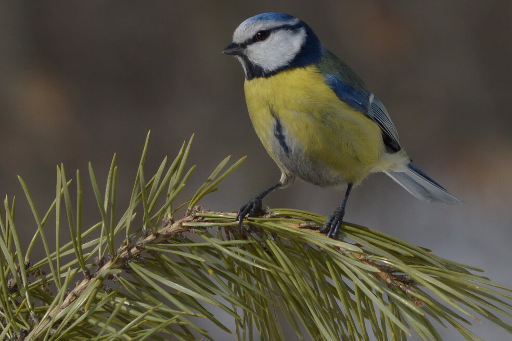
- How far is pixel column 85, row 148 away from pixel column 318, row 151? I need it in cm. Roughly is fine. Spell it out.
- Nineteen centimetres.
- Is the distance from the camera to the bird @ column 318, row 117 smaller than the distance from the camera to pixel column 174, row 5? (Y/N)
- Y.
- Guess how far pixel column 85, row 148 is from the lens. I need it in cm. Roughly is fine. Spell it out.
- Forty-seven centimetres.
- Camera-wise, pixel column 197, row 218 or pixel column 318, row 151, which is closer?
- Pixel column 197, row 218.
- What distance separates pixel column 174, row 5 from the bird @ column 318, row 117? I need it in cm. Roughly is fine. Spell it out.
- Eighteen centimetres.
